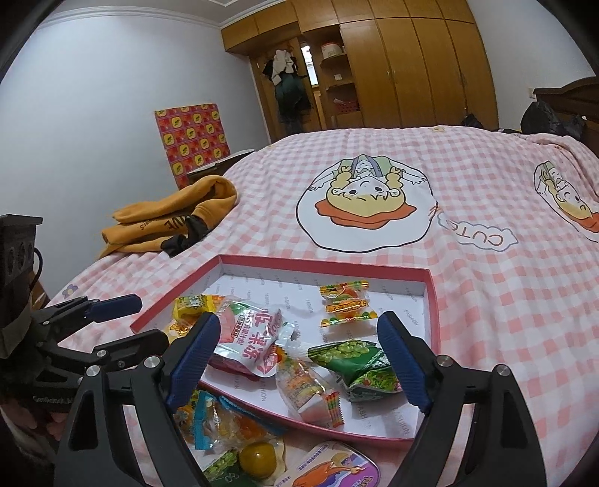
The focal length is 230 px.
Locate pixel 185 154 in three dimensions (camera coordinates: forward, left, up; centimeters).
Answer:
(184.7, 108.1, 91.9)

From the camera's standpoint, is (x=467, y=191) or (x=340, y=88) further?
(x=340, y=88)

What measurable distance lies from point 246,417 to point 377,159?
56.8 cm

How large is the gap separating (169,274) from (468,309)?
0.429 metres

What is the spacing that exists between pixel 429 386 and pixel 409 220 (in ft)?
1.096

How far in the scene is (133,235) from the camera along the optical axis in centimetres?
48.8

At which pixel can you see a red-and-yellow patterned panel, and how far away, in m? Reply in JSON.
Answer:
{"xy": [192, 141], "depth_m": 1.911}

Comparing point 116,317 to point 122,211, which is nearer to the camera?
point 116,317

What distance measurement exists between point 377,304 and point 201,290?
0.744 feet

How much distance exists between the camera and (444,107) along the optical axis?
68.21 inches

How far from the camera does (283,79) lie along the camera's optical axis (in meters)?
2.317

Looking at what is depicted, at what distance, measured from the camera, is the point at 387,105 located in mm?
1979

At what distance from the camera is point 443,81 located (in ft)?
5.147

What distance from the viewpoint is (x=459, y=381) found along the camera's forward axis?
56 mm

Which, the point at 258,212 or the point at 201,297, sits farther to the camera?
the point at 258,212

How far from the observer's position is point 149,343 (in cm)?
11.7

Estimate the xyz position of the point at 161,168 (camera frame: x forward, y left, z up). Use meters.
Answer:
(1.625, 1.178, 0.714)

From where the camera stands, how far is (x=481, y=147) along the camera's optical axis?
408 millimetres
